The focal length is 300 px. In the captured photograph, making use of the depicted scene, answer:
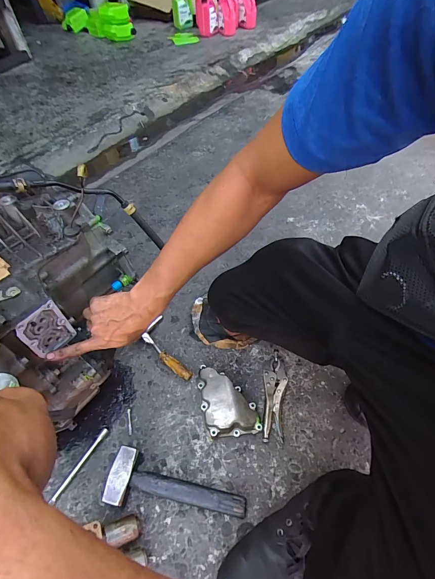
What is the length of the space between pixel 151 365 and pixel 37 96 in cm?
166.7

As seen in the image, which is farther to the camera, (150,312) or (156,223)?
(156,223)

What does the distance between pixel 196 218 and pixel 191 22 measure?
8.469ft

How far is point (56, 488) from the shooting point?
562 millimetres

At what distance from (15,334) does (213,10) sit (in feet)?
8.68

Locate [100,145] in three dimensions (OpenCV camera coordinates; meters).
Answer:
(-0.543, -0.670, 1.414)

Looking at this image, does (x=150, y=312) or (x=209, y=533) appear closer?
(x=150, y=312)

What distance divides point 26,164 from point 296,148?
1340 mm

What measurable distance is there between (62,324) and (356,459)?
0.58 meters

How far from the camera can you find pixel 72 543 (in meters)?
0.07

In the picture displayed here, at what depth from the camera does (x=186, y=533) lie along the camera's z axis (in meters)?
0.52

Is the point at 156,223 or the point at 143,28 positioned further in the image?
the point at 143,28

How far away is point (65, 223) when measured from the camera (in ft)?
1.71

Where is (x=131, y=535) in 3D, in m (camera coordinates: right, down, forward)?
(-0.139, 0.399, 0.489)

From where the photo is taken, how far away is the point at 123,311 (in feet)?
1.51

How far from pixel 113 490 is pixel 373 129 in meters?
0.63

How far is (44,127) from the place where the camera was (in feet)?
4.62

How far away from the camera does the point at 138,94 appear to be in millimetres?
1618

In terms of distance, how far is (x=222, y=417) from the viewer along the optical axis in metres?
0.58

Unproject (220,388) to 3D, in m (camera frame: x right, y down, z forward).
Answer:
(0.005, 0.201, 0.620)

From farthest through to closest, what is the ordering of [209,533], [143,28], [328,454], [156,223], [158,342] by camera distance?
1. [143,28]
2. [156,223]
3. [158,342]
4. [328,454]
5. [209,533]

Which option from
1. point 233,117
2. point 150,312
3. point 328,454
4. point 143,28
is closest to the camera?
point 150,312

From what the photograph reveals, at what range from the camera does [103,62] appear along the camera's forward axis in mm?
1879
